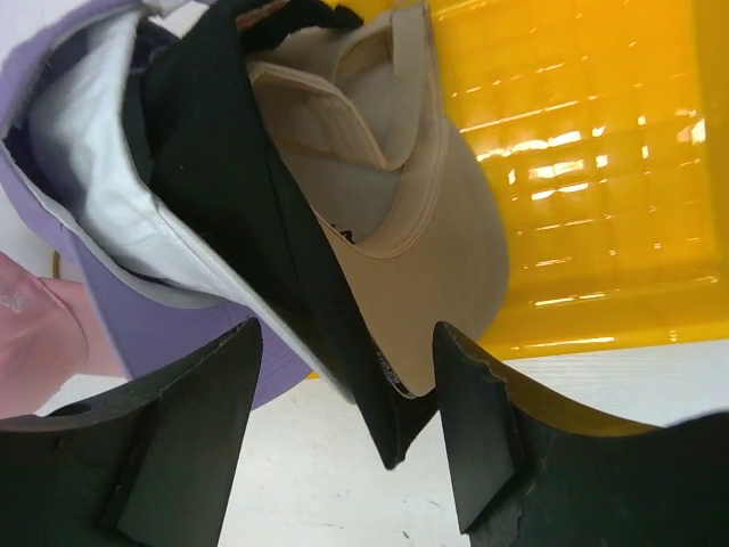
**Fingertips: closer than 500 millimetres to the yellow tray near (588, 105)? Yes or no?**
yes

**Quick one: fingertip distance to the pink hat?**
257 millimetres

